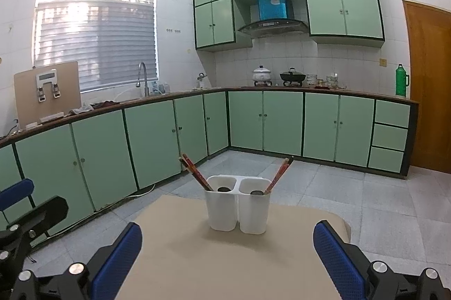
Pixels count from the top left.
Question: Tell me if the white two-part utensil holder seen at (x=236, y=205) is wider than 20 centimetres.
Answer: No.

